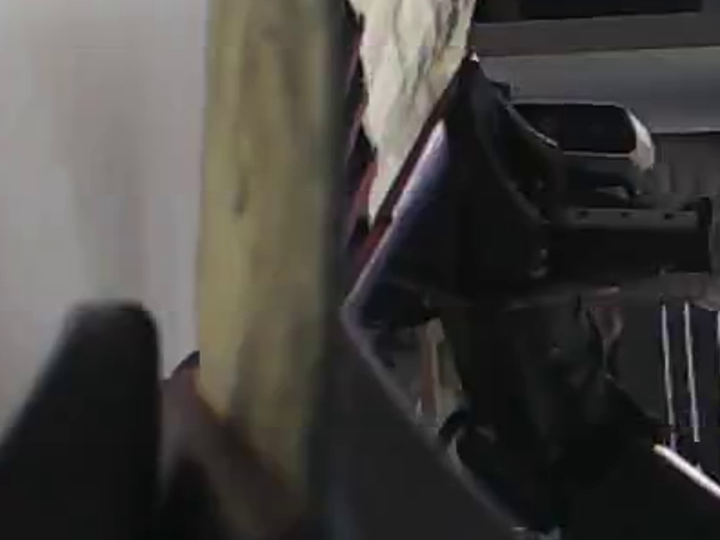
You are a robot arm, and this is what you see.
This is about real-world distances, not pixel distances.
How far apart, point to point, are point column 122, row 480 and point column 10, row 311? 38.6 cm
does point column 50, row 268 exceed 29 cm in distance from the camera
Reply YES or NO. YES
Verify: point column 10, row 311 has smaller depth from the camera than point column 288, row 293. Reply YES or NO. NO
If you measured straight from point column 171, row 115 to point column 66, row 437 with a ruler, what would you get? 61.5 cm
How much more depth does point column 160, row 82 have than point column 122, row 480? 58.5 cm
